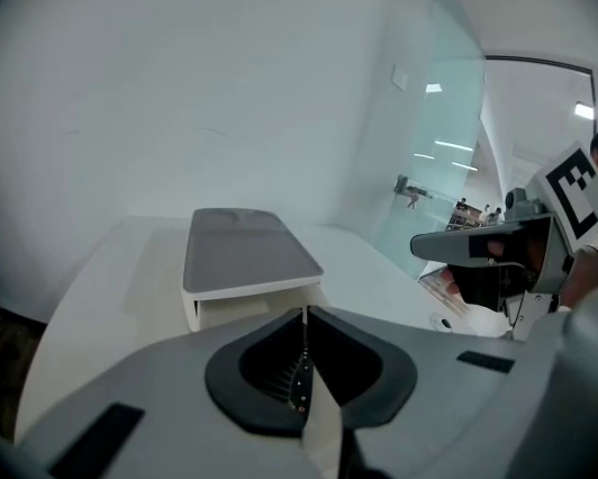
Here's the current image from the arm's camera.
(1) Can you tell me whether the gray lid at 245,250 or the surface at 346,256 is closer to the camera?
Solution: The gray lid at 245,250, by the look of it.
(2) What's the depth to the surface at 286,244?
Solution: Maybe 31 cm.
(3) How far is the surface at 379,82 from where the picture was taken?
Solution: It's about 44 cm away.
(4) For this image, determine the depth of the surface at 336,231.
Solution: 65 cm or so.
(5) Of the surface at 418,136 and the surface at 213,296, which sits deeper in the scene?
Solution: It would be the surface at 418,136.
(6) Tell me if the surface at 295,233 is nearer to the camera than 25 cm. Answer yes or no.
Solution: No.
